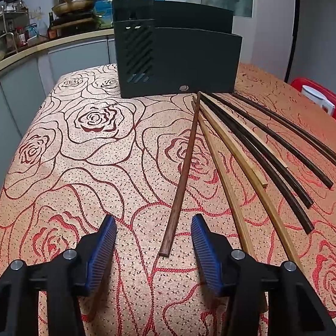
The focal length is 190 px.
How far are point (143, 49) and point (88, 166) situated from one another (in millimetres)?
186

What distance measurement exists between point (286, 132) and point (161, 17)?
262 millimetres

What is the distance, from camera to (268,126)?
23.8 centimetres

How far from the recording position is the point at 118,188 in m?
0.15

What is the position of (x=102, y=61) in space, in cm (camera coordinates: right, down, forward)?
(-36.6, -63.1, 91.4)

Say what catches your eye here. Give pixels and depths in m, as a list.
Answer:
- reddish-brown chopstick [183, 172]: 0.161 m
- rose-patterned tablecloth [92, 160]: 0.171 m
- dark utensil holder [176, 61]: 0.253 m

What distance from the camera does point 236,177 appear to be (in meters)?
0.16

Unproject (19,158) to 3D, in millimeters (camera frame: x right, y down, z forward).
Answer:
(-175, -13, 170)

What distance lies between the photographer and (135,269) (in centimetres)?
10.3

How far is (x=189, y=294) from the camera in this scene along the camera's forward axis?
0.303 feet

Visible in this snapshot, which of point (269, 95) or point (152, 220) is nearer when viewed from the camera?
point (152, 220)

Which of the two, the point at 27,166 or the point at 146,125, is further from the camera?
the point at 146,125

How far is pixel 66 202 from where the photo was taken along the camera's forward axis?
0.13m

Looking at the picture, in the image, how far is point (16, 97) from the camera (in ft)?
1.94

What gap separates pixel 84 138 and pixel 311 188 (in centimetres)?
26.1

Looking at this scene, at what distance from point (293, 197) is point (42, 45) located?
1.25m

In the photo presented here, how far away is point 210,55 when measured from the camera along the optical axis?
256 mm

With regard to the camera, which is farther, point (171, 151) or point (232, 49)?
point (232, 49)
